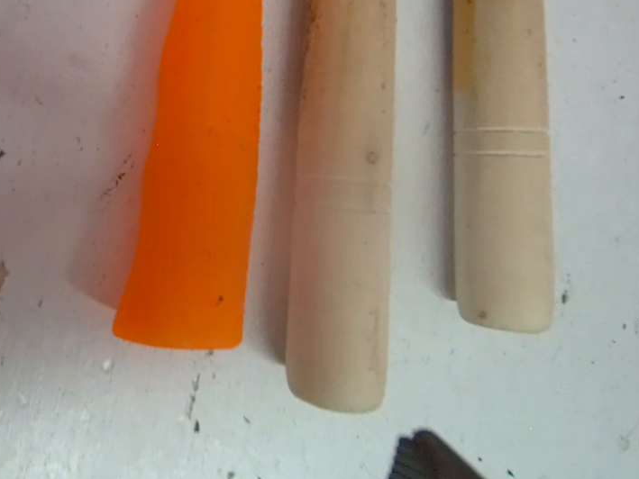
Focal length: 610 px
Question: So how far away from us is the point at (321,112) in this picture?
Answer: 15.4 cm

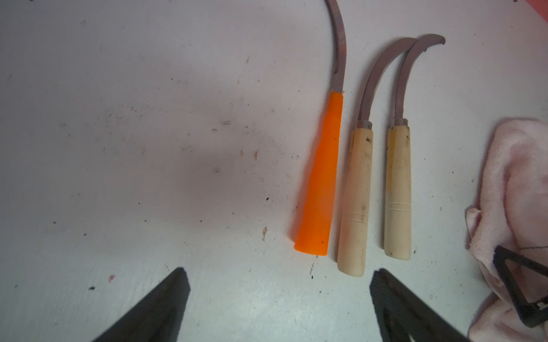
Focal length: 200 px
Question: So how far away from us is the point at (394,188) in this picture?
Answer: 19.8 cm

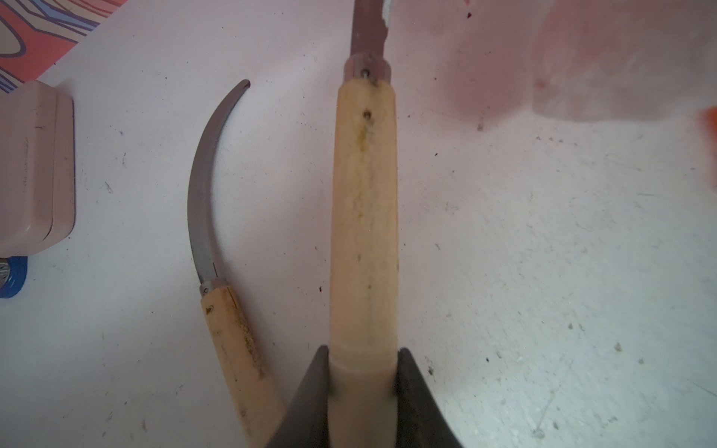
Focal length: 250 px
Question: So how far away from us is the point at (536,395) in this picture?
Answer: 12.7 cm

